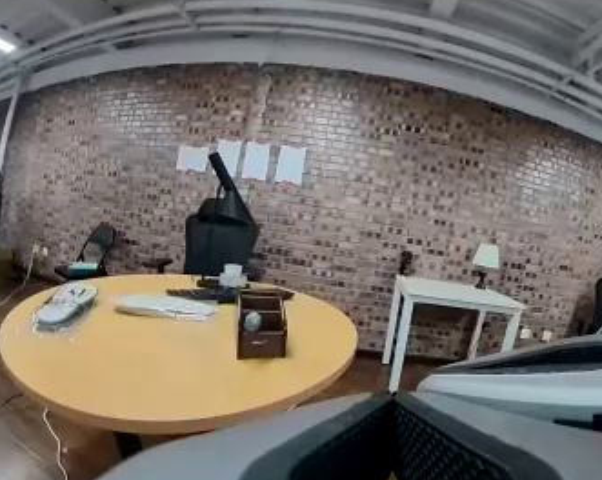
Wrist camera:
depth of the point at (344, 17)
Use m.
Around 1.81 m.
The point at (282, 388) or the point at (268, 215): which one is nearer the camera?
The point at (282, 388) is nearer.
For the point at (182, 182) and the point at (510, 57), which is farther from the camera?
The point at (182, 182) is the farther one.
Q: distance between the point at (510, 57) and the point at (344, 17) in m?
Straight line: 1.34 m.
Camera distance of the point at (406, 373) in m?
1.91 m or so.
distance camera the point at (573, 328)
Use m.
About 1.72 m.
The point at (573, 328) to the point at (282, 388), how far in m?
Approximately 3.00 m.
